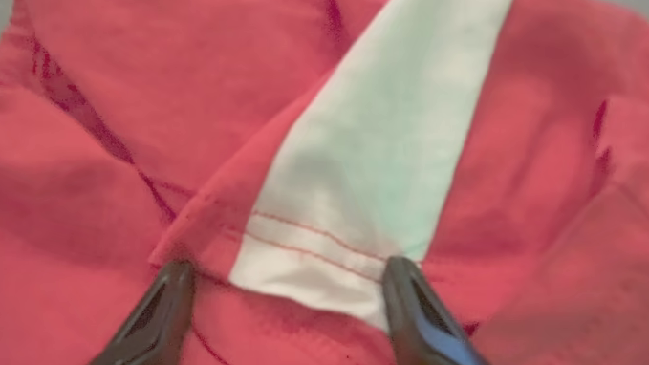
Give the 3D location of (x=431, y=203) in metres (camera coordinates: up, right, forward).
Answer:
(-0.005, 0.023, 0.107)

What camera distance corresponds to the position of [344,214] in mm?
101

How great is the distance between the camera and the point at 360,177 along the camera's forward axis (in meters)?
0.102

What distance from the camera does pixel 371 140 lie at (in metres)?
0.103

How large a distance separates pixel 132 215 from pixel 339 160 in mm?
47

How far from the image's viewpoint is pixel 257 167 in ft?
0.316

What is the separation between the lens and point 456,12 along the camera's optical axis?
0.116m

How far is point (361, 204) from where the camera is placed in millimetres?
102

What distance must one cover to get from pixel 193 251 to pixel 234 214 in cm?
1.2

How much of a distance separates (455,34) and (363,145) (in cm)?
3.6

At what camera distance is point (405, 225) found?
0.104 meters

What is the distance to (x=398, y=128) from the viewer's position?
0.105 m

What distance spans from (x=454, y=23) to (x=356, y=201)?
4.8 centimetres

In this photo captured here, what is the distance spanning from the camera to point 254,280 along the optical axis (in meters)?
0.096

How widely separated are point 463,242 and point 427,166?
18 mm

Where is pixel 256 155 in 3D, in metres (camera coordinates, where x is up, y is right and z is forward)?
(0.005, -0.014, 0.096)

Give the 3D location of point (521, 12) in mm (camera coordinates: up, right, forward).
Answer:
(40, 46, 120)
